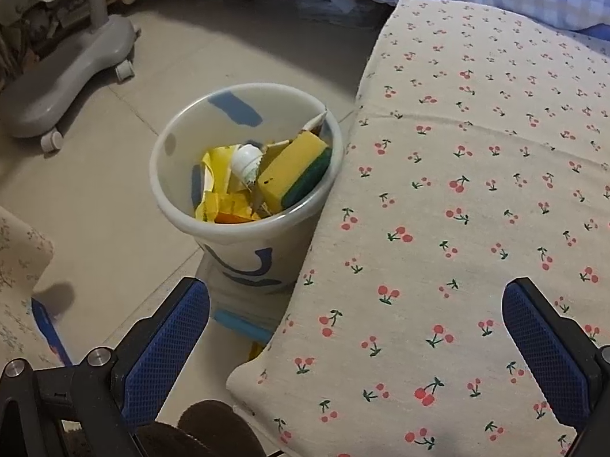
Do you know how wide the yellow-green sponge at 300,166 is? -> 3.9 centimeters
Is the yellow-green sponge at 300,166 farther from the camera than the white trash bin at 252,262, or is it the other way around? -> the white trash bin
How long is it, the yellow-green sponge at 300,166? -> 6.7 centimeters
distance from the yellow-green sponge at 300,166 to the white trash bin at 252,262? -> 11.5 centimeters
